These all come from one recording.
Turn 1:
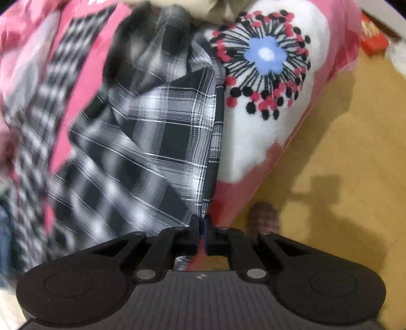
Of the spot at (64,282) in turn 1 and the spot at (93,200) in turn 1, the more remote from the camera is the spot at (93,200) in turn 1.
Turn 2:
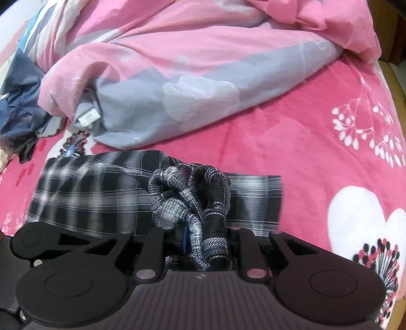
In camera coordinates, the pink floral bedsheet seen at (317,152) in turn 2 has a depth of 8.5 in.
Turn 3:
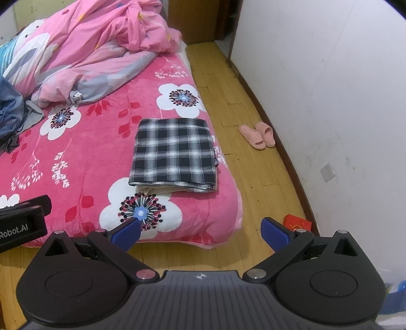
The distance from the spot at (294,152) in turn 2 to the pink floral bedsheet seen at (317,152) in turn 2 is 1.3 in.
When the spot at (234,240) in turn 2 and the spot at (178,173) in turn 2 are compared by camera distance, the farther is the spot at (178,173) in turn 2.
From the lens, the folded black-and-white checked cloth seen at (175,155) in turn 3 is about 20.9 in away.
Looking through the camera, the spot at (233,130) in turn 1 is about 6.0 in away.
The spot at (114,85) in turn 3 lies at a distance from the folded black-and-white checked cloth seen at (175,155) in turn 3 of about 21.1 in.
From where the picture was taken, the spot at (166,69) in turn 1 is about 6.4 in away.
